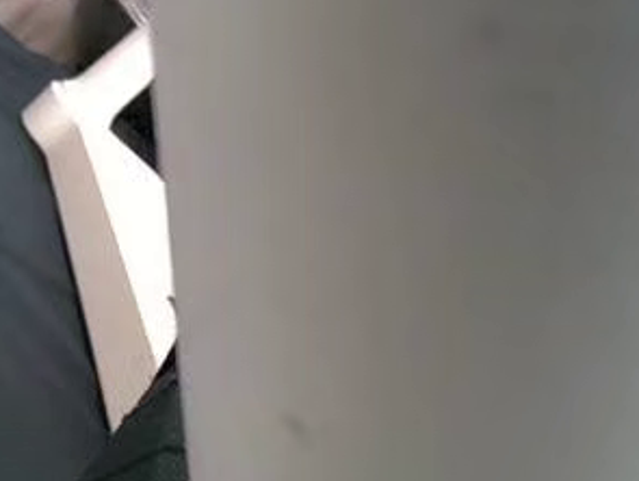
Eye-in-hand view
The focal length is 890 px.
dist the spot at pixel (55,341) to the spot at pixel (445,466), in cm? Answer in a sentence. The spot at pixel (55,341) and the spot at pixel (445,466) sit about 37.8 cm from each other.
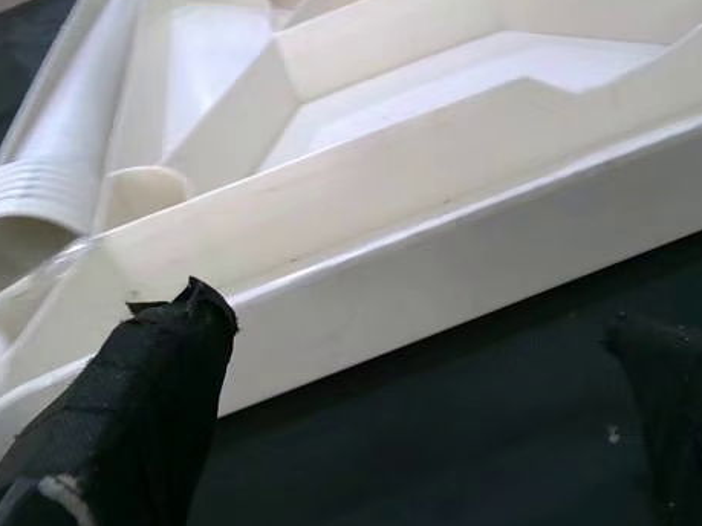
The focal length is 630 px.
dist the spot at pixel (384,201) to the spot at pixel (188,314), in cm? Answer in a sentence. The spot at pixel (384,201) and the spot at pixel (188,314) sit about 7.3 cm from each other.
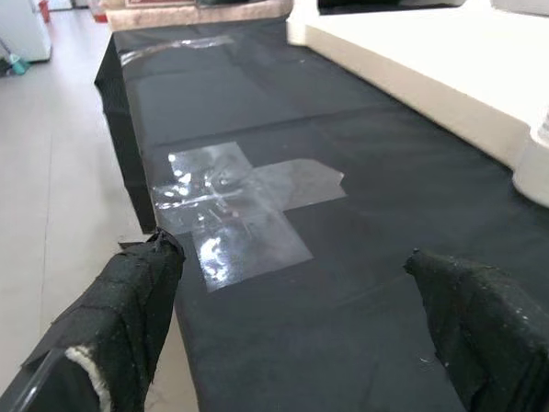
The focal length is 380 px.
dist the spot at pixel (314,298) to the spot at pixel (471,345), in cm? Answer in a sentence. The spot at pixel (314,298) and the spot at pixel (471,345) sit about 11.2 cm from each other.
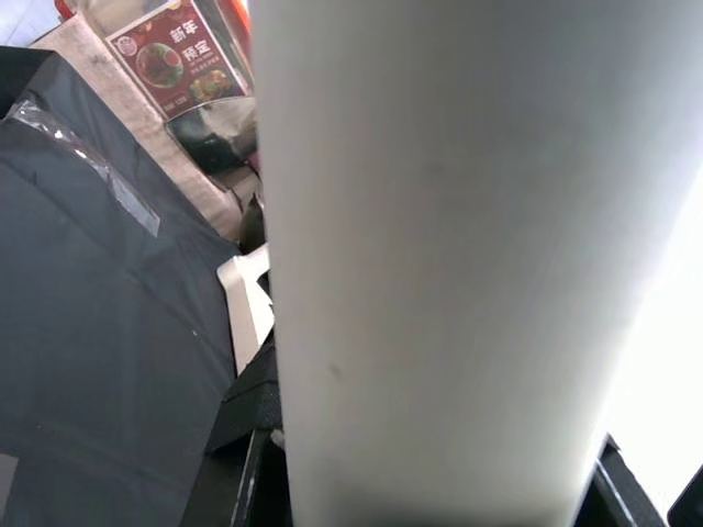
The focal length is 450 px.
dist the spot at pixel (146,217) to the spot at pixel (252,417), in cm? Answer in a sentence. The spot at pixel (146,217) and the spot at pixel (252,417) sit about 47.4 cm from each other.
